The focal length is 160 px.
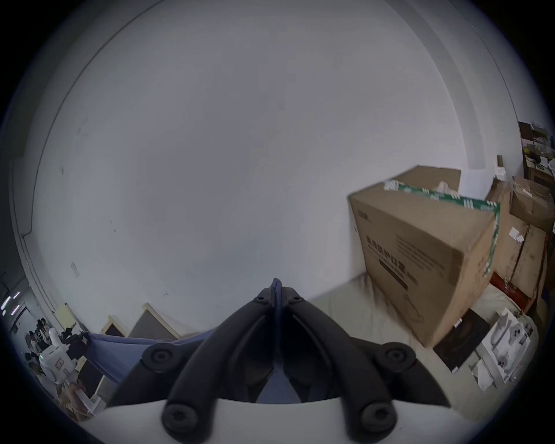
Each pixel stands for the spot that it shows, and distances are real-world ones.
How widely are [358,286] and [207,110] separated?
116.4cm

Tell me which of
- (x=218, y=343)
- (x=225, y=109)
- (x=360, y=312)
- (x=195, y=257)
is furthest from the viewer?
(x=195, y=257)

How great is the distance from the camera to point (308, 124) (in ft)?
2.001

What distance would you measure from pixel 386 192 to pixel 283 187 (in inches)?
17.60

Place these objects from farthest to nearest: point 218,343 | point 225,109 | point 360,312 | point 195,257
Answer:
1. point 195,257
2. point 360,312
3. point 225,109
4. point 218,343

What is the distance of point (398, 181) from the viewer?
2.086 feet

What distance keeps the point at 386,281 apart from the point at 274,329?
74.9 cm

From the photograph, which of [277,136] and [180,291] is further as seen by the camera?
[180,291]

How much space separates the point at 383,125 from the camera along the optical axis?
61.5cm

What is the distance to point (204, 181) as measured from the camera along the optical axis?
2.169 feet

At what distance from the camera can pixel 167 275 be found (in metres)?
0.804

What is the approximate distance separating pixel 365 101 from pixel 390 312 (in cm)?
100.0

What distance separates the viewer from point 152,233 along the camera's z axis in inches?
28.38

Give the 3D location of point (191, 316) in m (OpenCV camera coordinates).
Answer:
(-0.593, 0.652, 0.915)

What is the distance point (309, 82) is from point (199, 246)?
0.929 m

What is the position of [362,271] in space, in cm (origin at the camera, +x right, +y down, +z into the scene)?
(51.1, 29.9, 88.0)

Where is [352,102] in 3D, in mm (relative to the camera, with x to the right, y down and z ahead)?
(349, -556, 575)

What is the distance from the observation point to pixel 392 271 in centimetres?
52.8

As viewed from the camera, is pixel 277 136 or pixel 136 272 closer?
pixel 277 136

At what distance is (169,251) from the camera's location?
75.9 centimetres

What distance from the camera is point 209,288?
0.841 m

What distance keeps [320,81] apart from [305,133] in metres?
0.277
